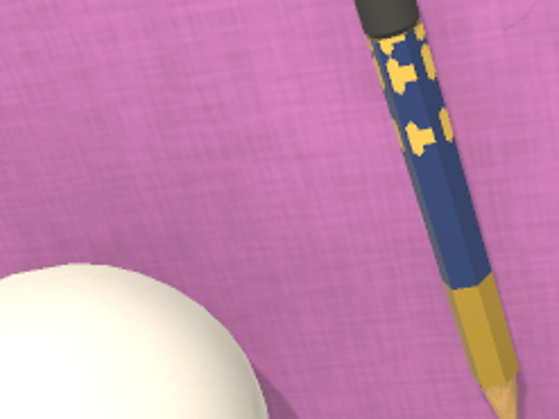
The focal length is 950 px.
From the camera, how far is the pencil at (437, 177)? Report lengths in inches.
It's 6.0 inches away.
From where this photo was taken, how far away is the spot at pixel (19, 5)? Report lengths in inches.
The depth is 6.5 inches.
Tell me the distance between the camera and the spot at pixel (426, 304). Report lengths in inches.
Roughly 6.9 inches from the viewpoint.
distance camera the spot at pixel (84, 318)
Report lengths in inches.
5.8 inches.
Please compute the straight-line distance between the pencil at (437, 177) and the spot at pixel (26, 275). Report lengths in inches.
It comes to 2.8 inches.
